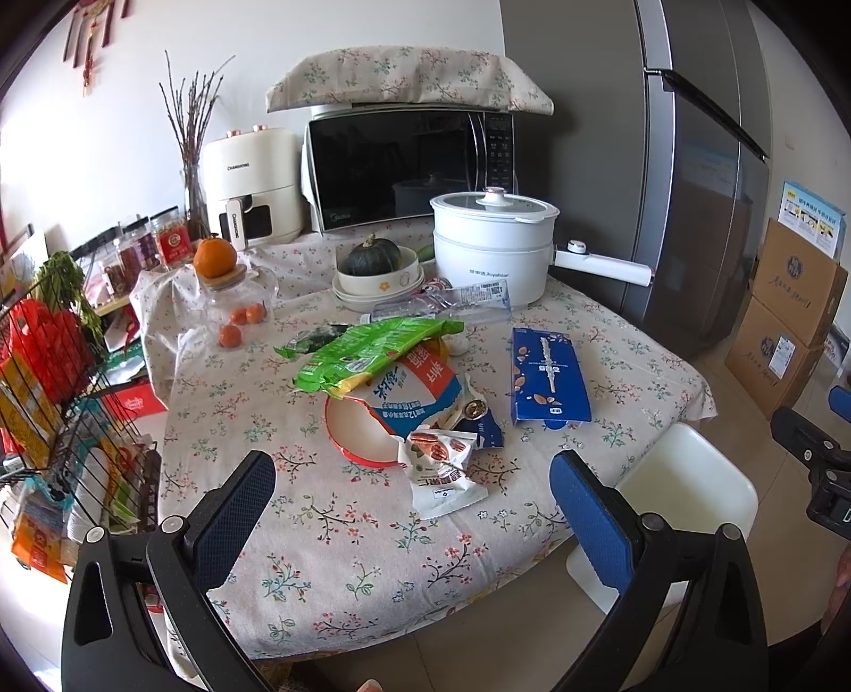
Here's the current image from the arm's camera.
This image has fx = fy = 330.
**Question:** Compute the position of the green pumpkin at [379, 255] relative to the camera in mm. Axis convention: x right, y up, z backward.
**Answer:** (-64, 181, -550)

**Question:** From the gripper camera's point of view, where exactly is the white nut packet? Please answer with x, y, z in mm using the axes x right, y up, z backward.
**Answer:** (16, -95, -307)

